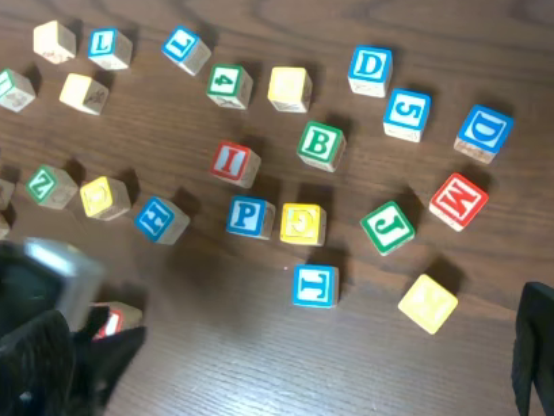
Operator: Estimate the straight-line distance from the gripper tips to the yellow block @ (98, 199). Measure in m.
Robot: 0.351m.
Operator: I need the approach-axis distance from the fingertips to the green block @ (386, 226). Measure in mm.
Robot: 209mm.
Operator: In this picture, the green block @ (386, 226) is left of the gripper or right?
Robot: Right.
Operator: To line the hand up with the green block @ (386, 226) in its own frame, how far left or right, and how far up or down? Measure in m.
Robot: Right by 0.079m / down by 0.101m.
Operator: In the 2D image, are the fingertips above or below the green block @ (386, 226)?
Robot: Below.
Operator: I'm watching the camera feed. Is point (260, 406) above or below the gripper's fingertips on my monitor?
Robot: Below.
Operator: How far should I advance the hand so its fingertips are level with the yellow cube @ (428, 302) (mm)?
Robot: 170mm.
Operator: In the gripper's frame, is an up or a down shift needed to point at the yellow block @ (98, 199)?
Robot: Down.
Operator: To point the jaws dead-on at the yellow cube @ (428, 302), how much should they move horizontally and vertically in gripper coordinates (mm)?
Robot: Right by 104mm / down by 139mm.
